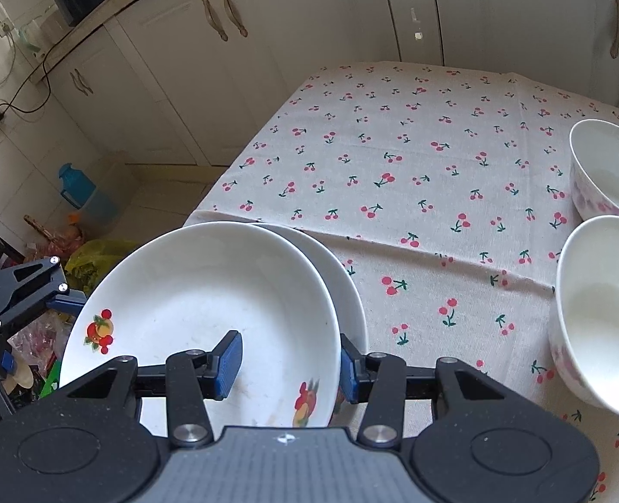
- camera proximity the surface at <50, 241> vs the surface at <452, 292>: the surface at <452, 292>
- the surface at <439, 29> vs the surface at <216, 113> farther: the surface at <216, 113>
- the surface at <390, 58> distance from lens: 55.3 centimetres
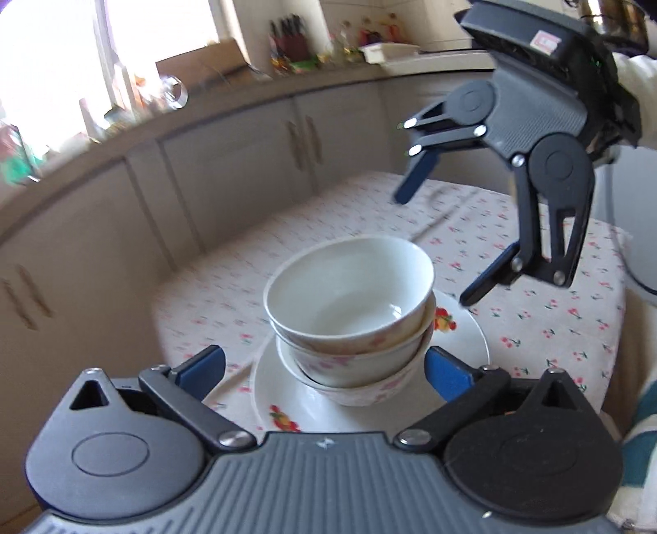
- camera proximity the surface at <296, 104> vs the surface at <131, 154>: the surface at <131, 154>
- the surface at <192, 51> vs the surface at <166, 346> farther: the surface at <192, 51>
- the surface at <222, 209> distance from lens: 73.3 centimetres
